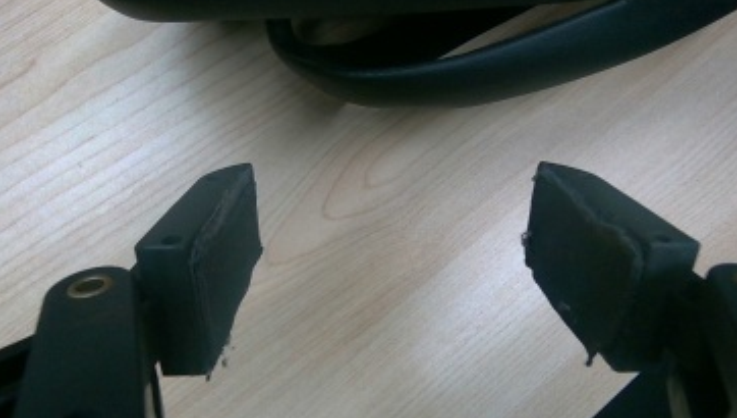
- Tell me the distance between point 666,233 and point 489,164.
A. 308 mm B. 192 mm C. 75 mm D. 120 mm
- D.
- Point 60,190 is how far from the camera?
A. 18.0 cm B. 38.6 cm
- A.
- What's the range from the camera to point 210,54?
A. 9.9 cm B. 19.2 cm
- B.
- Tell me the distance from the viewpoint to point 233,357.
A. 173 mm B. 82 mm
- A.
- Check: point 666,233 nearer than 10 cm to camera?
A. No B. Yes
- B.
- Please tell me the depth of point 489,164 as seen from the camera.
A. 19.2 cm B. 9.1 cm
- A.
